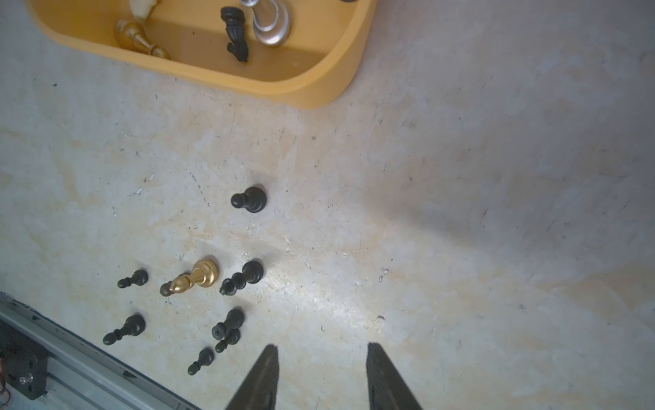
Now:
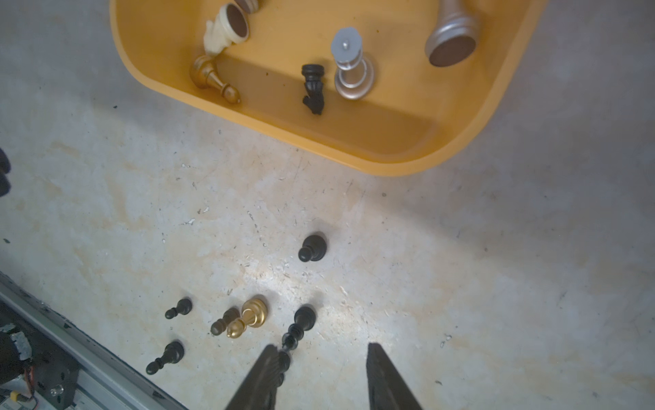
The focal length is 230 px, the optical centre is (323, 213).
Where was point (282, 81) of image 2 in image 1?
[209, 38]
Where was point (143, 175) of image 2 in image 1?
[89, 151]
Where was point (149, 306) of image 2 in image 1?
[108, 283]
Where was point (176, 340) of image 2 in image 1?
[136, 313]
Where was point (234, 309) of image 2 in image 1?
[187, 273]
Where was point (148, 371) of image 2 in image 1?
[105, 341]
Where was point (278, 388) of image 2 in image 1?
[236, 347]
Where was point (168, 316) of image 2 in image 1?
[121, 285]
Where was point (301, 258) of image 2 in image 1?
[233, 205]
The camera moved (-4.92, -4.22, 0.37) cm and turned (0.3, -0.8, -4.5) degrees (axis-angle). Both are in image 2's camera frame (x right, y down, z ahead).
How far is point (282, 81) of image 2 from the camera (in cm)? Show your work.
Same point in image 1: (209, 38)
Lens distortion: small, but non-square pixels can throw off triangulation
Estimated depth: about 19.3 cm
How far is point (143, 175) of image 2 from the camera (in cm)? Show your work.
Same point in image 1: (89, 151)
Lens distortion: small
Corrected for the turn = (89, 151) rotated by (-0.3, 0.8, 4.5) degrees = (101, 135)
Disparity in x = 101 - 143 = -42 px
Pixels from centre = 101 - 323 = -222 px
Depth = (focal length * move right - pixels from centre * move ahead) / disparity = (230 * (-4.92) - (-222) * 0.37) / (-42) = (-1131.6 - (-82.14)) / (-42) = -1049.46 / (-42) = 25.0 cm
